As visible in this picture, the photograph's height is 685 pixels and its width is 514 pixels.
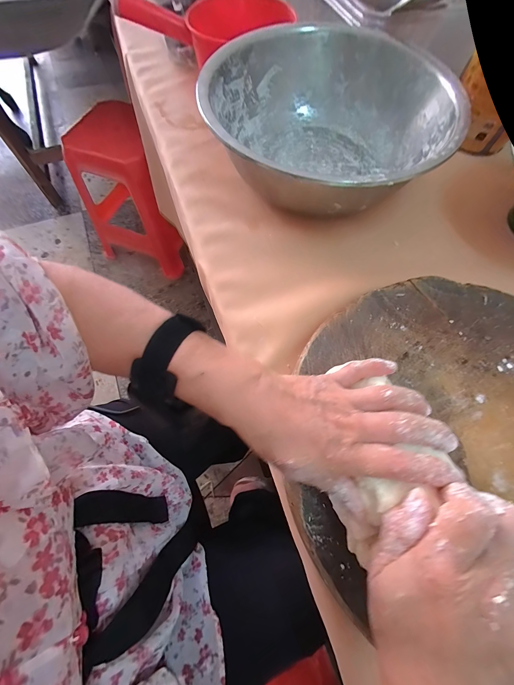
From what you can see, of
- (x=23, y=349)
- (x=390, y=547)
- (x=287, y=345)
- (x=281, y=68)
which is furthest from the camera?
(x=281, y=68)

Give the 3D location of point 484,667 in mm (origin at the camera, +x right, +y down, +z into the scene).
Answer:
(111, 159, 135)

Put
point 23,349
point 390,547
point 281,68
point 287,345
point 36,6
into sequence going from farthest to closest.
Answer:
point 36,6, point 281,68, point 287,345, point 23,349, point 390,547

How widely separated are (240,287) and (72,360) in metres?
0.21

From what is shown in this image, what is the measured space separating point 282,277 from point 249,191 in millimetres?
167

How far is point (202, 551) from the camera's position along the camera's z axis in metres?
0.38

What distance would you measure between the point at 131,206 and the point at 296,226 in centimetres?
135.4

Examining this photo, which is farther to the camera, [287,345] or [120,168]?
[120,168]

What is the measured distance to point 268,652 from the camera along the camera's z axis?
32.4cm

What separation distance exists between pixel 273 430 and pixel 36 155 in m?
1.61

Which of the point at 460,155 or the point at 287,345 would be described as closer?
the point at 287,345

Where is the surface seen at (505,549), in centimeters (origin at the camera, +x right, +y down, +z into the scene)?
(13.0, 10.8, 14.4)

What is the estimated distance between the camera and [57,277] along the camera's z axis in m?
0.21

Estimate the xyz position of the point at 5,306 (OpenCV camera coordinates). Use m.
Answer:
(-0.157, -0.023, 0.172)

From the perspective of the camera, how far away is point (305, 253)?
0.38m

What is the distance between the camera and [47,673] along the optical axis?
14.2 cm

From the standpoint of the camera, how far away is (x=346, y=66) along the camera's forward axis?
451 mm

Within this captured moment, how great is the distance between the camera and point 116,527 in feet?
0.86

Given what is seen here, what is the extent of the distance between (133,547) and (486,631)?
280mm

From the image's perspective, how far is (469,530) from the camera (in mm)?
144

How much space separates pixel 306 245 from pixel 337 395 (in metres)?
0.25

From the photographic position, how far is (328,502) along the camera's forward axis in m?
0.23
